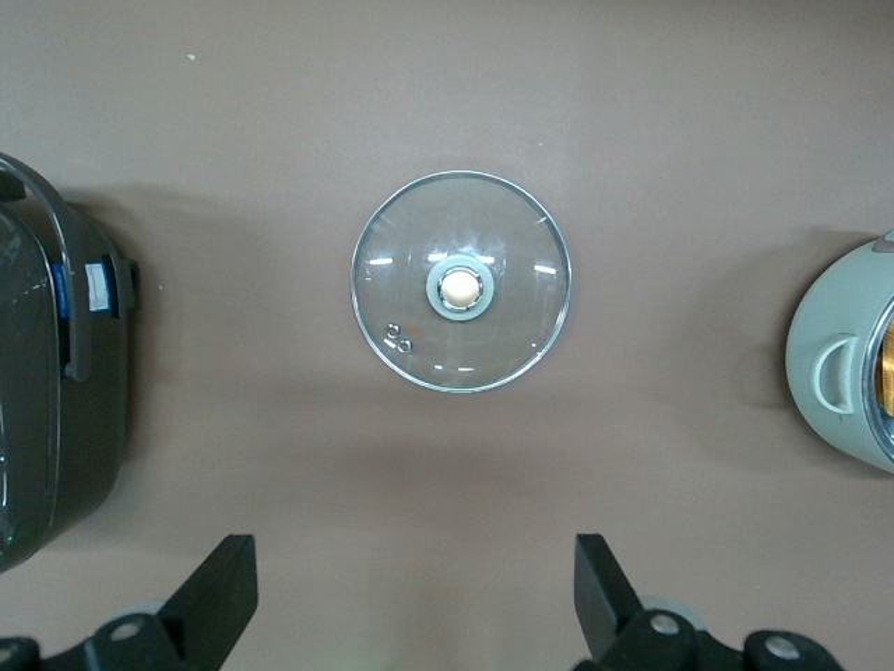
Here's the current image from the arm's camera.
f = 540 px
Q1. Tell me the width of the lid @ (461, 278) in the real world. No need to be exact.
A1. 24 cm.

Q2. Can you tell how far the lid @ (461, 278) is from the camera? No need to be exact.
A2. 57 cm.

